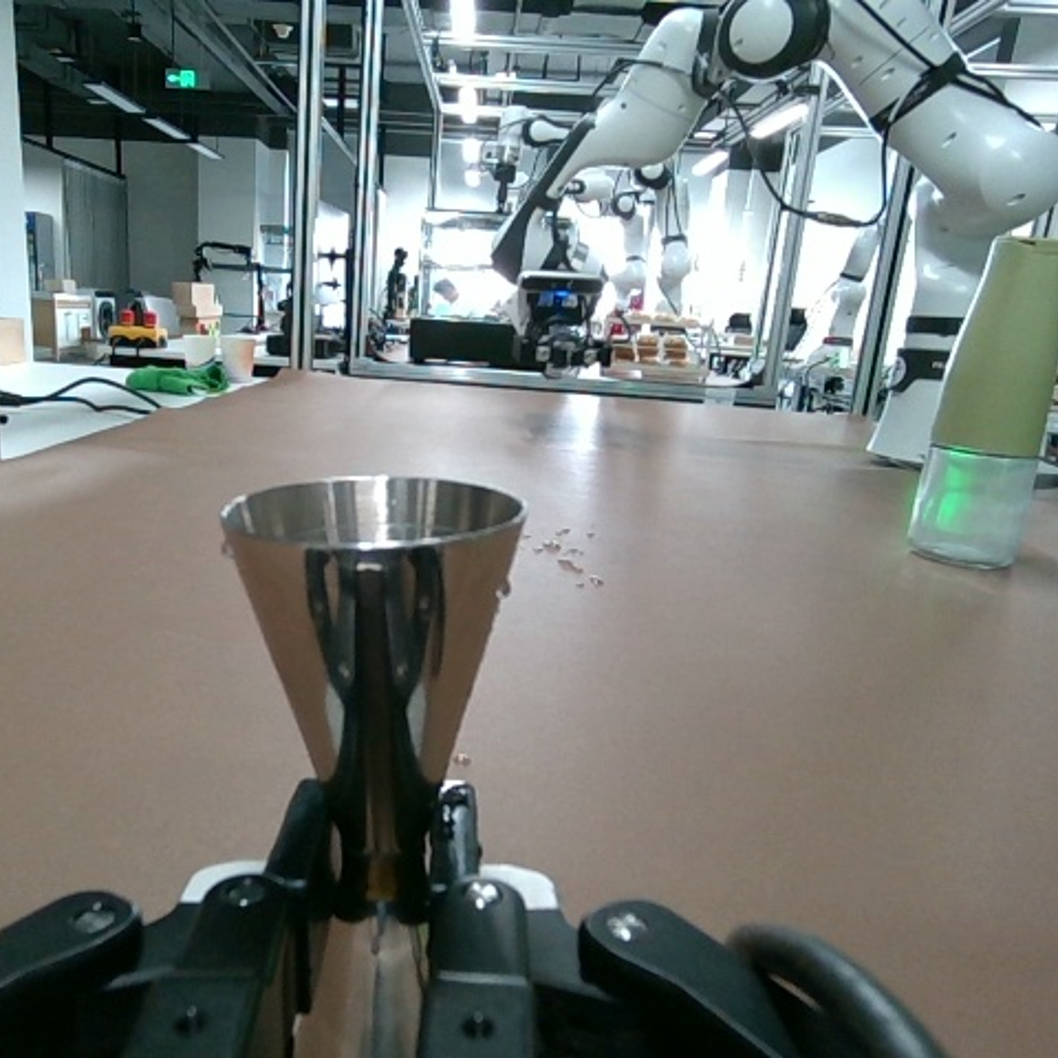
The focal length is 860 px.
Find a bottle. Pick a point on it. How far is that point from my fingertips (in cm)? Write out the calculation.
Where the fingertips would meet: pixel (382, 861), depth ≈ 16.4 cm
Bottle: pixel (995, 402), depth ≈ 60.2 cm
Forward = object depth - fingertip depth = 60.2 - 16.4 = 43.8 cm
Right of the fingertips ≈ 40.7 cm
Down from the fingertips ≈ -15.9 cm
Distance = sqrt(forward^2 + right^2 + down^2) = sqrt(43.8^2 + 40.7^2 + (-15.9)^2) = 61.9 cm
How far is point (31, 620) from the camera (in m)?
0.41
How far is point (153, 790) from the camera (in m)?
0.28
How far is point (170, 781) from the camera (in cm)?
28.6
